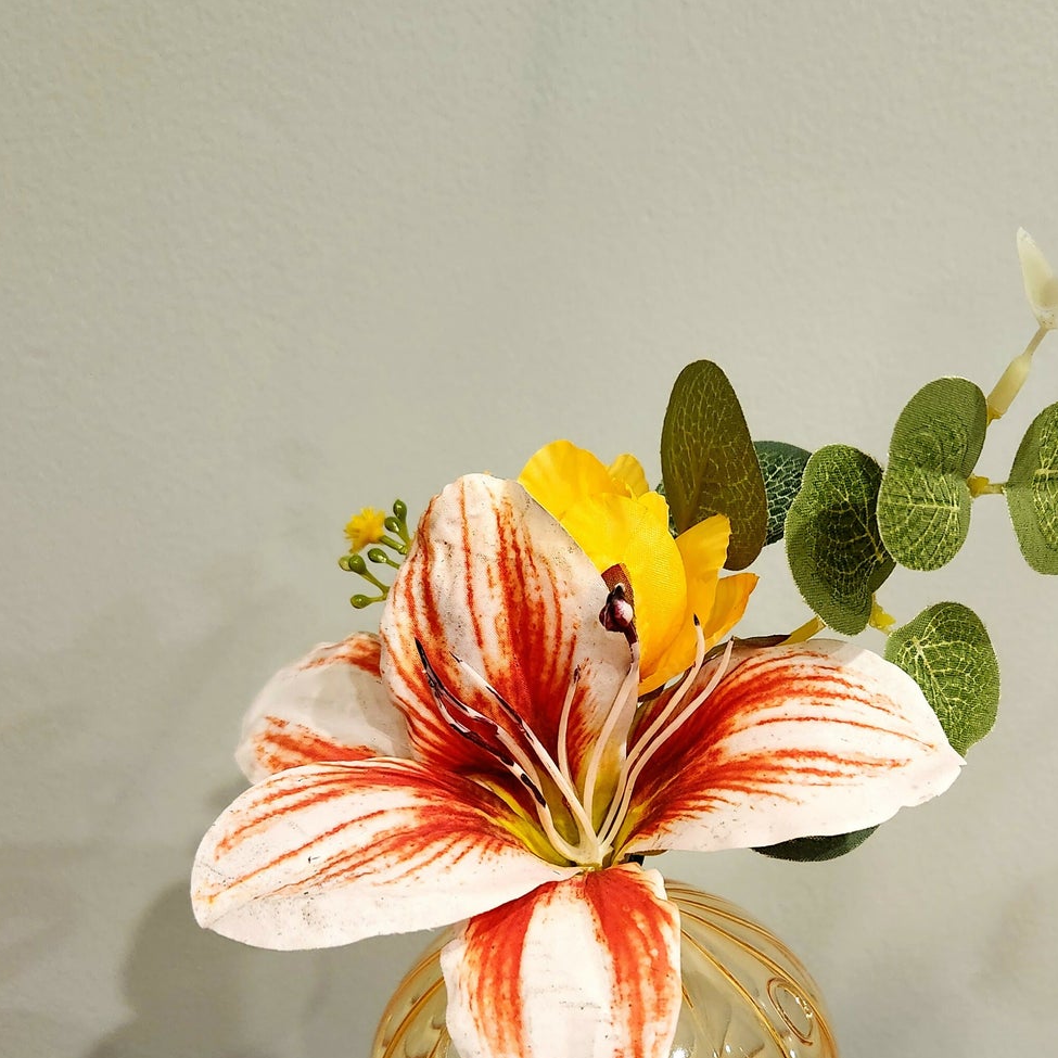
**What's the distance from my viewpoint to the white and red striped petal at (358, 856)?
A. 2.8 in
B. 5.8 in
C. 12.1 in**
C.

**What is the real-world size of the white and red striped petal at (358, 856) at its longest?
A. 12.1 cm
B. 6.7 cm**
B.

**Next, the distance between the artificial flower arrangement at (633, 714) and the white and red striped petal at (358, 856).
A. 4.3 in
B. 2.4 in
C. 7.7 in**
B.

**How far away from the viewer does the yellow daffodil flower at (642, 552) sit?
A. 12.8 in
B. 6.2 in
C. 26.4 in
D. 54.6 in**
A.

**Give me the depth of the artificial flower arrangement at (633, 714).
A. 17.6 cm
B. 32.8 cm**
B.

